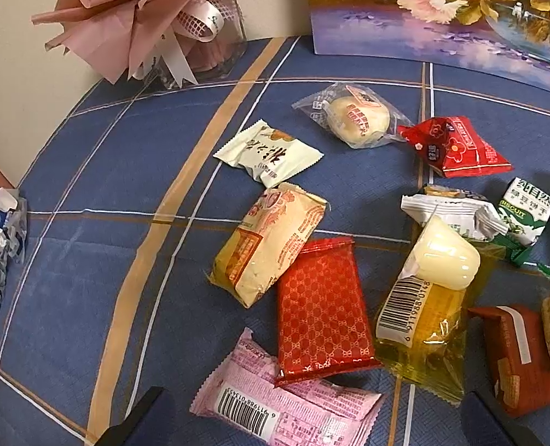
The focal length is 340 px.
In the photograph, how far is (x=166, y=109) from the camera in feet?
1.461

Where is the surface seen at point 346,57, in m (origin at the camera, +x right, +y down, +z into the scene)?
(0.090, -0.237, 0.424)

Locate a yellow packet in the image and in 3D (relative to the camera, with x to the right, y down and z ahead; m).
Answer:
(428, 318), at (0.085, 0.051, 0.167)

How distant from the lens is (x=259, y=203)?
24.2 cm

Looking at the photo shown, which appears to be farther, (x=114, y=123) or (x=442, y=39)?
(x=114, y=123)

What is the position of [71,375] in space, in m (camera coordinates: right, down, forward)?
(-0.192, 0.125, 0.243)

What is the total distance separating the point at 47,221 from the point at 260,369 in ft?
1.227

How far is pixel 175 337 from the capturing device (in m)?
0.240

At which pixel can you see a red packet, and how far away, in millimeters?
(324,312), 201 millimeters

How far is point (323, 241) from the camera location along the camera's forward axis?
0.247 m

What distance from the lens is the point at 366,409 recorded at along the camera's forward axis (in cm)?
16.0

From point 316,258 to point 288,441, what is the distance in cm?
12.8

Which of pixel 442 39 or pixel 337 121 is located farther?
pixel 442 39

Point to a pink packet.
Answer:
(288,411)

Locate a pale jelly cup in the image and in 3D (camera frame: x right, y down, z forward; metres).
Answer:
[444,255], at (0.088, 0.014, 0.160)

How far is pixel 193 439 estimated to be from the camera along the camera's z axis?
0.192 meters

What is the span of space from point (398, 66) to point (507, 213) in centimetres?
27.1

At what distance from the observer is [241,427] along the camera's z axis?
0.547 feet

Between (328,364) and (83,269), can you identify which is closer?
(328,364)

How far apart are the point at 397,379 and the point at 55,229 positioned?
0.413 meters

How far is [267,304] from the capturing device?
23.7 cm
